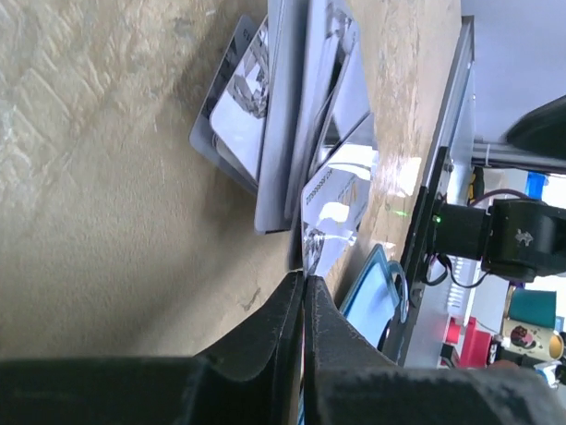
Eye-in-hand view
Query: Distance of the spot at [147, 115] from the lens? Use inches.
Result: roughly 4.7 inches
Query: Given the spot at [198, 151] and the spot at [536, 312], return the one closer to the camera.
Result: the spot at [198, 151]
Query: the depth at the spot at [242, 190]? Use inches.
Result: roughly 6.4 inches
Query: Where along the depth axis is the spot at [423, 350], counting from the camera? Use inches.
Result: roughly 24.0 inches
